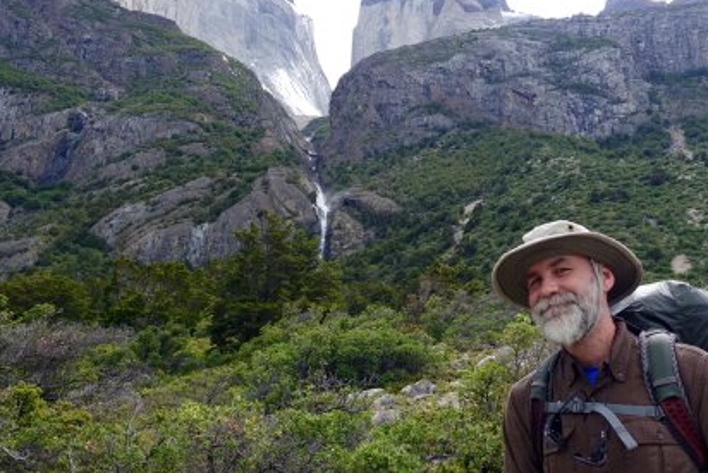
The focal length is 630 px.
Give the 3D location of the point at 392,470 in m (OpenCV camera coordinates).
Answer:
(0.34, 2.00, 5.59)

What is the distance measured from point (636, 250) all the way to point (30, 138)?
65975mm

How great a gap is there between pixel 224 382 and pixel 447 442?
757 cm

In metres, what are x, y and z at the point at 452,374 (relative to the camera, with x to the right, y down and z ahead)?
(2.42, 3.32, 15.48)

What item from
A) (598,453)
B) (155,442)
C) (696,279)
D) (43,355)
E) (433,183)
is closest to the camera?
(598,453)

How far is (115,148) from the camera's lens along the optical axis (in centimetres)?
7246

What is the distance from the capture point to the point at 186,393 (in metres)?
13.7

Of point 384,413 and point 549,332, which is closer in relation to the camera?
point 549,332

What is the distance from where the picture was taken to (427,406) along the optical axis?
10.4 m

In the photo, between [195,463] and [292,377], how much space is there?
8.15m

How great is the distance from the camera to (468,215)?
57.5m

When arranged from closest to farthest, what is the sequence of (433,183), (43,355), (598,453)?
1. (598,453)
2. (43,355)
3. (433,183)

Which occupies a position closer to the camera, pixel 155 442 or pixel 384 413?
pixel 155 442

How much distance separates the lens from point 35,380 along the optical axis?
595 inches

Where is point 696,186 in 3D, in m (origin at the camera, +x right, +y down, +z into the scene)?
(28.92, -4.17, 51.37)

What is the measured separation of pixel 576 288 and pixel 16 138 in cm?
8233

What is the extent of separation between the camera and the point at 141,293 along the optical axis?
3103 centimetres

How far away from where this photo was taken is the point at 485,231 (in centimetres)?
5128

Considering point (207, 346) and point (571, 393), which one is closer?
point (571, 393)

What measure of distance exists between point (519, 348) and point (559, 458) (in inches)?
277

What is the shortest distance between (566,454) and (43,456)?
23.9 ft

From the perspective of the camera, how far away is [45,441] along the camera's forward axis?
315 inches

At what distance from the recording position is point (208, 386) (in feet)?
46.1
